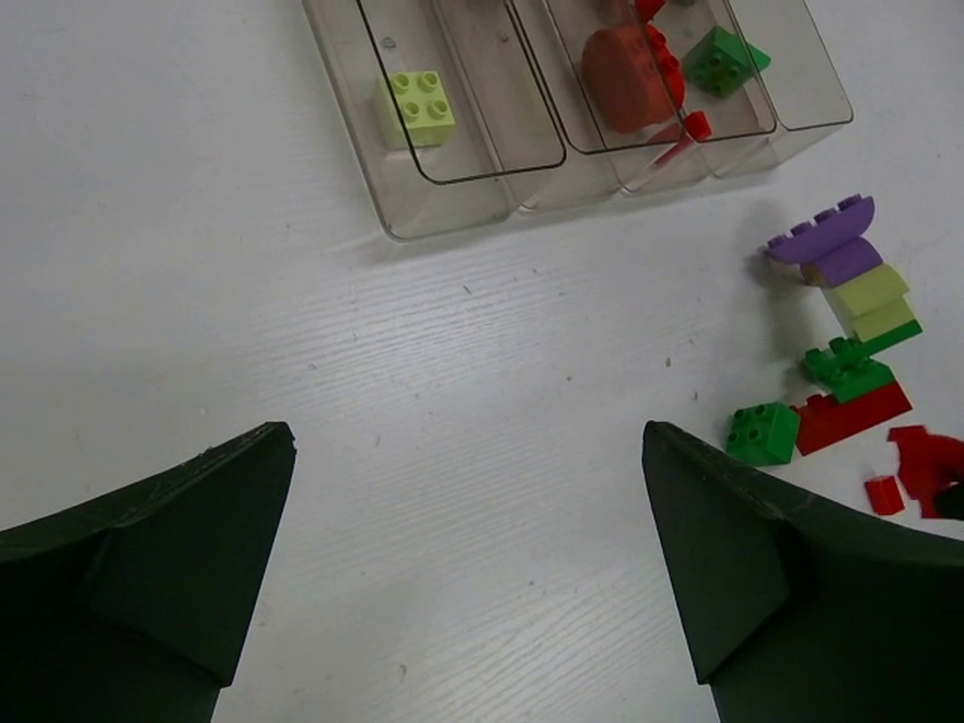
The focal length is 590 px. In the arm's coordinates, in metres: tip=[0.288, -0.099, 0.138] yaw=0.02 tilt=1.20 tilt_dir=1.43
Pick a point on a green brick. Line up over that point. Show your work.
Green brick: at (761, 440)
Where the gripper would land: (364, 481)
Offset right in the image ≈ 0.221 m
Offset up in the image ≈ 0.027 m
Image right, in the arm's axes = (cos(yaw), sin(yaw)) = (cos(0.02), sin(0.02)) = (1.000, 0.020)
Image up, in the arm's axes = (-sin(yaw), cos(yaw)) = (-0.020, 1.000)
Move = offset right × image right + offset up × image up = 0.221 × (1.000, 0.020) + 0.027 × (-0.020, 1.000) = (0.220, 0.031) m
New position = tip + move = (0.288, -0.099) + (0.220, 0.031) = (0.508, -0.068) m
Length of the move = √(0.220² + 0.031²) = 0.222 m
Lined up to begin with (within 0.02 m)? 0.222 ≥ 0.02, so no
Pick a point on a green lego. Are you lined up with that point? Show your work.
Green lego: at (717, 67)
Where the gripper would land: (364, 481)
Offset right in the image ≈ 0.222 m
Offset up in the image ≈ 0.282 m
Image right, in the arm's axes = (cos(yaw), sin(yaw)) = (cos(0.02), sin(0.02)) = (1.000, 0.020)
Image up, in the arm's axes = (-sin(yaw), cos(yaw)) = (-0.020, 1.000)
Move = offset right × image right + offset up × image up = 0.222 × (1.000, 0.020) + 0.282 × (-0.020, 1.000) = (0.216, 0.286) m
New position = tip + move = (0.288, -0.099) + (0.216, 0.286) = (0.504, 0.187) m
Length of the move = √(0.216² + 0.286²) = 0.358 m
Lined up (within 0.02 m)? 0.358 ≥ 0.02, so no
